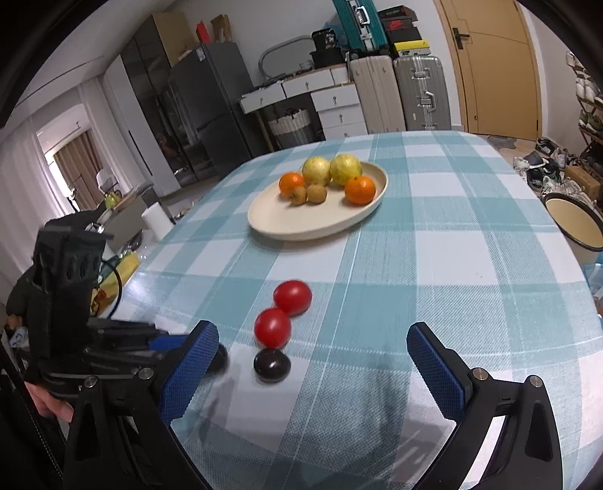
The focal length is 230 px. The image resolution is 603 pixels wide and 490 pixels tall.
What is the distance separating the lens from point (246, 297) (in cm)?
23.1

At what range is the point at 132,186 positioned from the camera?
2.437m

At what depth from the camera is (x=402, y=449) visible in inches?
3.77

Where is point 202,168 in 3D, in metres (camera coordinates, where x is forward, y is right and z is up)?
(2.325, -1.275, 1.078)

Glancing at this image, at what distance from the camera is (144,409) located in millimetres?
44

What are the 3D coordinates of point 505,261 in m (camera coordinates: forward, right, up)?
(0.160, 0.180, 0.000)

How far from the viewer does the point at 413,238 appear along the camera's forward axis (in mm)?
221

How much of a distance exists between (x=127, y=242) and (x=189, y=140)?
182.7 cm

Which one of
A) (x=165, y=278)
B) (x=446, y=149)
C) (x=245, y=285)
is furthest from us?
(x=446, y=149)

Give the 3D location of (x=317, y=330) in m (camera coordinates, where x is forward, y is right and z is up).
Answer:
(0.179, 0.004, -0.056)

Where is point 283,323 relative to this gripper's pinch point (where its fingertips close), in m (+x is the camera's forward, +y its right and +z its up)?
(0.036, -0.022, -0.010)

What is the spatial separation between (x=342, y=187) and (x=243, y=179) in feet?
1.044

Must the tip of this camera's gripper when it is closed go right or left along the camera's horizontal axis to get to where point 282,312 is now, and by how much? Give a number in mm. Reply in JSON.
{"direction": "left", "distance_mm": 24}

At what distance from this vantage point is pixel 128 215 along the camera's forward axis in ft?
3.178

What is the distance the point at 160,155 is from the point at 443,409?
3244mm

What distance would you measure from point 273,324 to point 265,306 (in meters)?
0.055

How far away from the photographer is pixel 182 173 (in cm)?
243.3

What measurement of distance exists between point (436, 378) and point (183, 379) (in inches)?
3.93

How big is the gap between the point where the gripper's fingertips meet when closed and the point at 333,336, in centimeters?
5.0

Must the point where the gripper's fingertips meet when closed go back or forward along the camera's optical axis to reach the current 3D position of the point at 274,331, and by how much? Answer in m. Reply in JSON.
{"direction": "forward", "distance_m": 0.031}

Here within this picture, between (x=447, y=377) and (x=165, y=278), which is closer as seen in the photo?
(x=447, y=377)

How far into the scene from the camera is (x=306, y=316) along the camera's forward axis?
7.56 inches

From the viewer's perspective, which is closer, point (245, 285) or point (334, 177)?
point (245, 285)

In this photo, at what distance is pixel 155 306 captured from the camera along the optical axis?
271mm

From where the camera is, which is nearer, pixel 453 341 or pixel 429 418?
pixel 429 418

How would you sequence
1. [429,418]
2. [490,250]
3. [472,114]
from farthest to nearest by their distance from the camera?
[472,114], [490,250], [429,418]

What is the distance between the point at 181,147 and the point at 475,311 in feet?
9.568
